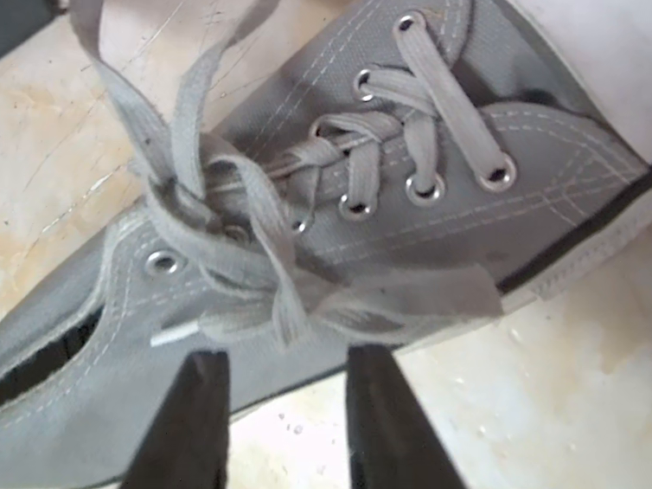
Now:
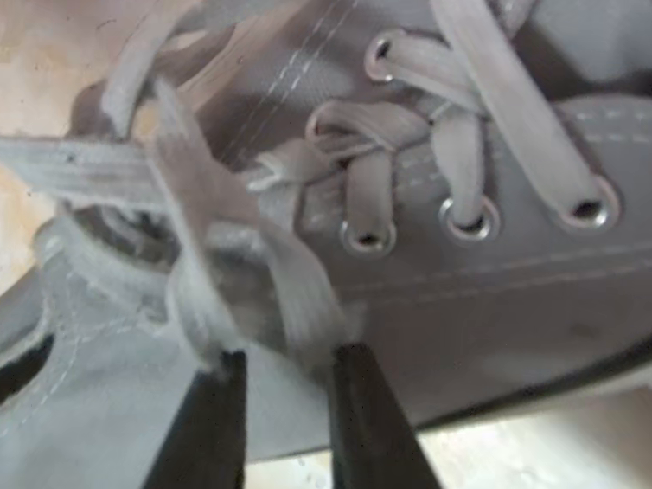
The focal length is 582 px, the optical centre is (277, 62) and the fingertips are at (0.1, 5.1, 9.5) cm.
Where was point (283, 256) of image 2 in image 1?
[307, 221]
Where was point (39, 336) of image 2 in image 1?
[82, 315]
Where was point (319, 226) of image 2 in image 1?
[330, 197]
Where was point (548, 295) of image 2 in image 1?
[475, 233]
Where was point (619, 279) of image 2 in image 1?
[517, 218]
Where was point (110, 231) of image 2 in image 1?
[182, 206]
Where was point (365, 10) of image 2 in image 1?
[349, 52]
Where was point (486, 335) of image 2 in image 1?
[435, 267]
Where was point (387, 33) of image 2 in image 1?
[367, 67]
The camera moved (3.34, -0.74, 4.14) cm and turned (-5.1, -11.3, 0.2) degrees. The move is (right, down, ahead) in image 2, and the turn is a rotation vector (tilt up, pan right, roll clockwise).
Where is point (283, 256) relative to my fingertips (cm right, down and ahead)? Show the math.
In image 1: (307, 221)
Lens distortion: small
Corrected for the turn = (307, 221) rotated by (5.1, 11.3, -0.2) degrees = (424, 170)
Shift in x = 424 - 283 = 141 px
Pixels from centre = 424 - 277 = 147 px
Depth = (focal length · move right - pixels from centre · move ahead) / shift = (582 · 3.34 - 147 · 4.14) / 141 = (1943.88 - 608.58) / 141 = 1335.3 / 141 = 9.5 cm
Right of the camera ≈ 0.1 cm
Down from the camera ≈ 2.9 cm
From the fingertips = (right, down, depth) - fingertips = (0.1, 2.9, 9.5) - (0.1, 5.1, 9.5) = (0.0, -2.2, 0.0) cm
Between the fingers? no
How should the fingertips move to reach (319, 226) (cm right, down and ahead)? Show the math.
In image 1: (330, 197)
Lens distortion: small
Corrected for the turn = (330, 197) rotated by (5.1, 11.3, -0.2) degrees = (448, 147)
Shift in x = 448 - 319 = 129 px
Pixels from centre = 448 - 277 = 171 px
Depth = (focal length · move right - pixels from centre · move ahead) / shift = (582 · 3.34 - 171 · 4.14) / 129 = (1943.88 - 707.94) / 129 = 1235.94 / 129 = 9.6 cm
Right of the camera ≈ 0.7 cm
Down from the camera ≈ 2.5 cm
From the fingertips = (right, down, depth) - fingertips = (0.7, 2.5, 9.6) - (0.1, 5.1, 9.5) = (0.6, -2.6, 0.1) cm
Between the fingers? no
